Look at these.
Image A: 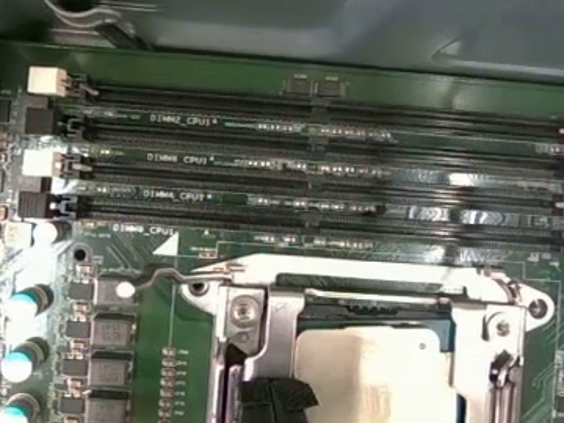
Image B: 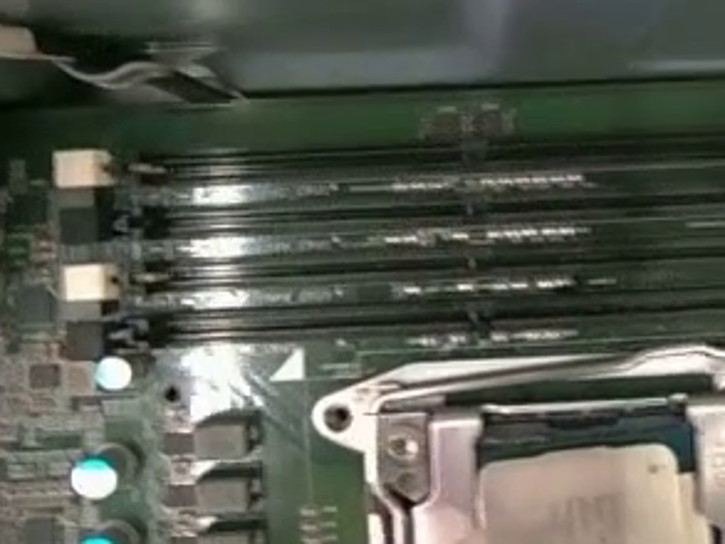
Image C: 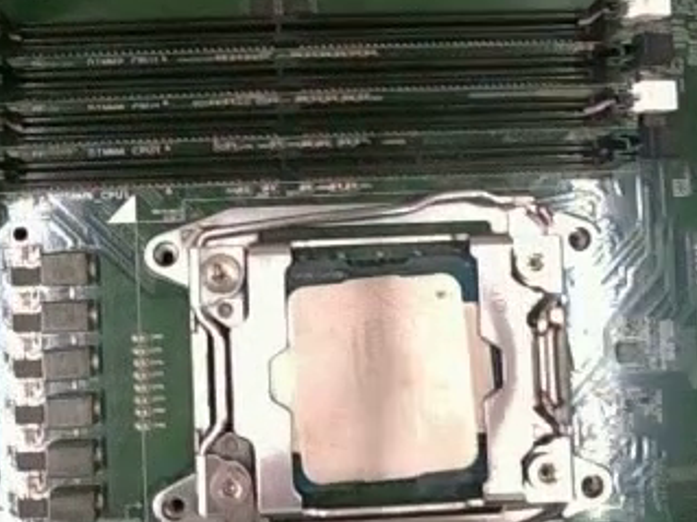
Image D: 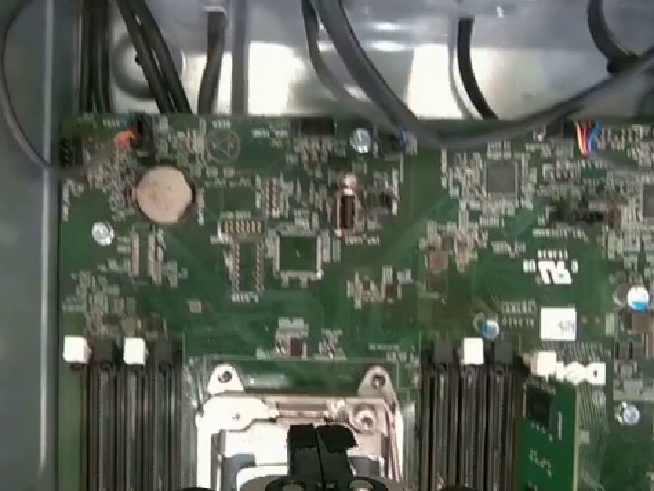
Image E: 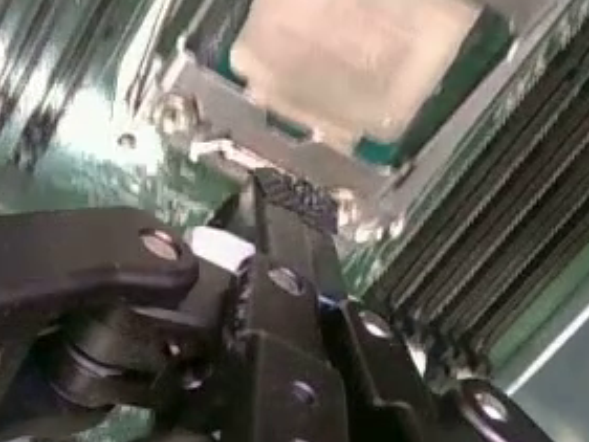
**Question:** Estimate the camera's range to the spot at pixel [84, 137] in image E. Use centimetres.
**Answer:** Roughly 18.9 cm.

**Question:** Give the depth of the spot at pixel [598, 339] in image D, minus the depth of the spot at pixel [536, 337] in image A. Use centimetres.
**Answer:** 2.8 cm.

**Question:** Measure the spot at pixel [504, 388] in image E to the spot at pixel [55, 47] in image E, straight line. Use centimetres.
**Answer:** Roughly 14.5 cm.

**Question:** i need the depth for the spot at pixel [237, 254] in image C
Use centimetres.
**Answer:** Roughly 18.8 cm.

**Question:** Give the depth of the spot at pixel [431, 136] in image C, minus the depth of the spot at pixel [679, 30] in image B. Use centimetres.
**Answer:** 5.0 cm.

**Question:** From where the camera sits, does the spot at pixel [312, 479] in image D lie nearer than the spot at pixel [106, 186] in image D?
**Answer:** Yes.

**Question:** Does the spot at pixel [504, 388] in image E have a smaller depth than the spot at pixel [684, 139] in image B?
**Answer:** No.

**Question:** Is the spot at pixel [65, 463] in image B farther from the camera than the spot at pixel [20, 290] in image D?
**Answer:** Yes.

